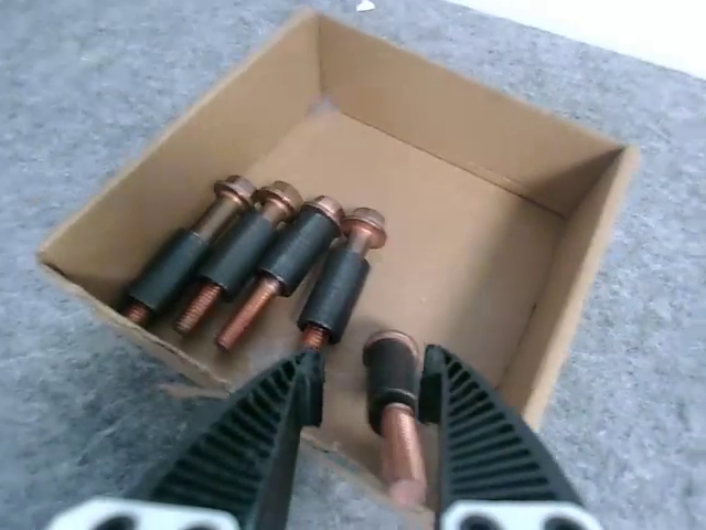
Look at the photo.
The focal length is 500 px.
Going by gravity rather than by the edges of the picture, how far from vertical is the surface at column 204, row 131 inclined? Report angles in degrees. 4
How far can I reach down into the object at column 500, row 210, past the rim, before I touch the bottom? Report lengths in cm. 5.0
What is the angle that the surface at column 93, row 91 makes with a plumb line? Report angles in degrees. 90
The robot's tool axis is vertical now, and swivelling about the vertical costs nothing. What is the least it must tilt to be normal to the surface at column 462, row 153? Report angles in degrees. 88
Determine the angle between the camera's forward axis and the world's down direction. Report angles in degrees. 30
